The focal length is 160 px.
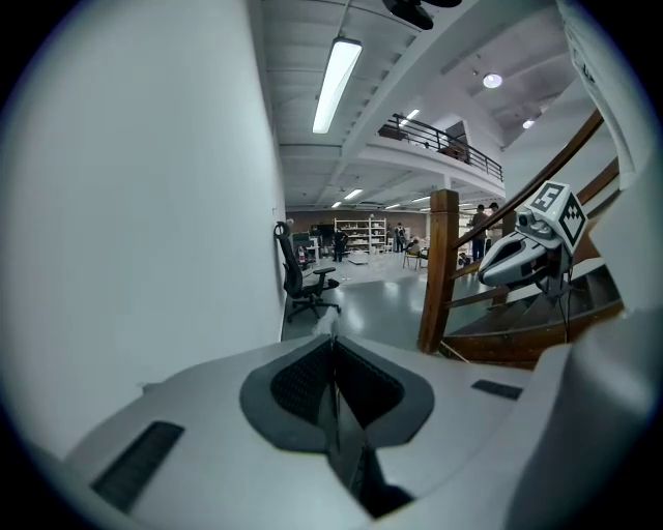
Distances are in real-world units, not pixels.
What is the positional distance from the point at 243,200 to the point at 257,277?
44.3 cm

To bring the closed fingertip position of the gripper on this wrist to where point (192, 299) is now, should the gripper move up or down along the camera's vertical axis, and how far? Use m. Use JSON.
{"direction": "down", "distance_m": 0.033}

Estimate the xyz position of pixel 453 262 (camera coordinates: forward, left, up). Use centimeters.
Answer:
(92.2, -85.4, -0.1)

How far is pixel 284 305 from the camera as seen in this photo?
6.272ft

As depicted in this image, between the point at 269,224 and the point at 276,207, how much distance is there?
22.74 inches

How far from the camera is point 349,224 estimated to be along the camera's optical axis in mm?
5239

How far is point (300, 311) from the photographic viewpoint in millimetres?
1810

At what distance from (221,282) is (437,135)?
5316 mm

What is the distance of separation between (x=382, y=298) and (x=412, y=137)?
393.9cm

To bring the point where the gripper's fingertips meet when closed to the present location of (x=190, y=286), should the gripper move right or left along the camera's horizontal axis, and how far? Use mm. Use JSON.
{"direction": "left", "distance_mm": 326}

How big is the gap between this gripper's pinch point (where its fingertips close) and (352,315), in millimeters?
1919

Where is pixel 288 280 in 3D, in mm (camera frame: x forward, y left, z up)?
(1663, 456, -195)

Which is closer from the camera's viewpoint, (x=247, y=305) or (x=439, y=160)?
(x=247, y=305)

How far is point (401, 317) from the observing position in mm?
1782

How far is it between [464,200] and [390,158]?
3.40 metres

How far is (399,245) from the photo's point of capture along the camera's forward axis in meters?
5.11

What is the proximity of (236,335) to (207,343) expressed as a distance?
195 mm

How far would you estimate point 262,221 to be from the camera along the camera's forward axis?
1112 mm

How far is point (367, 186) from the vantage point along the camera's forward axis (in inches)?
164.39

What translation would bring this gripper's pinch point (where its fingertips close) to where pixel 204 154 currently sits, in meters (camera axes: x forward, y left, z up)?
(0.204, 0.361, 0.356)

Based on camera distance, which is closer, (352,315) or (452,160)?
(352,315)

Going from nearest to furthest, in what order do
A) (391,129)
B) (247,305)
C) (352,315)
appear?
(247,305), (352,315), (391,129)

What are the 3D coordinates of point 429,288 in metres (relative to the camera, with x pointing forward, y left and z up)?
(1.043, -0.739, -0.195)

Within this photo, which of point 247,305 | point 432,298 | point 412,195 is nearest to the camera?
point 247,305

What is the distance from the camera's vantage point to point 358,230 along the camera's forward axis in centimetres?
528.8

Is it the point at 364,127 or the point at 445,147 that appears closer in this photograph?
the point at 364,127

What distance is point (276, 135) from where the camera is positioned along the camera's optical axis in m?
1.82
